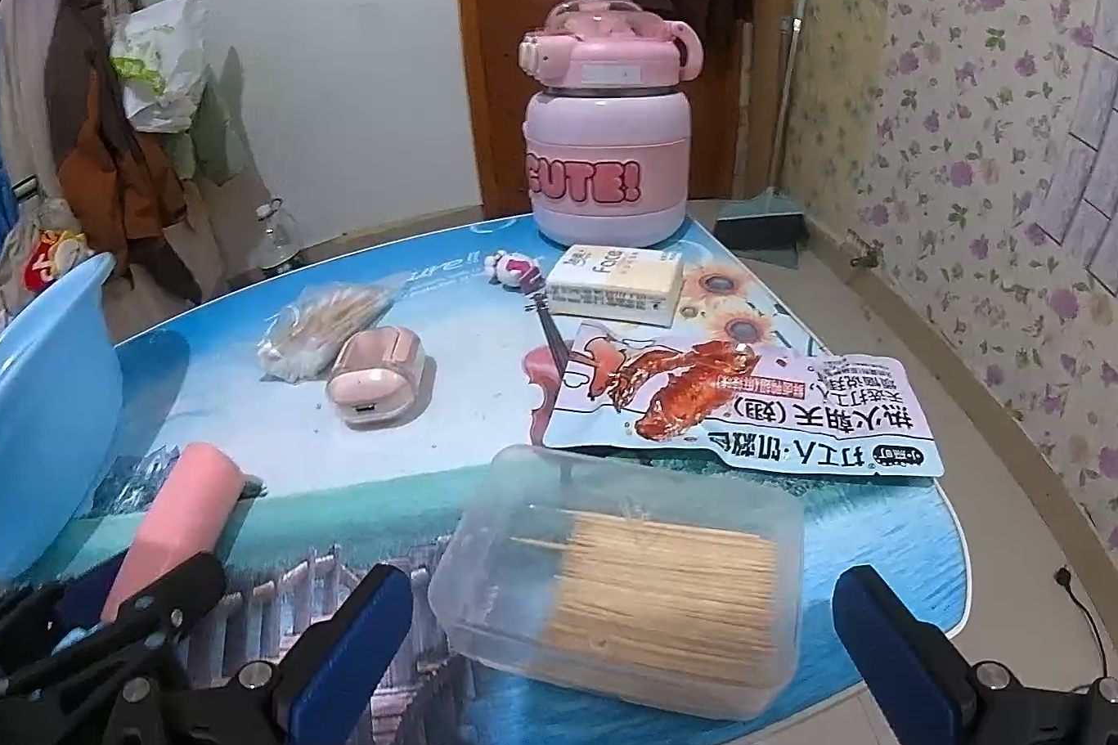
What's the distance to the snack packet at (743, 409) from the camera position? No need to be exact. Around 0.19 m.
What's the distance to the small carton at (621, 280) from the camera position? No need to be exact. Around 0.24 m.
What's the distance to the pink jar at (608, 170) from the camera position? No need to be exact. Around 0.25 m.
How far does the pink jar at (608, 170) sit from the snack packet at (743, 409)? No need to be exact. roughly 0.16 m
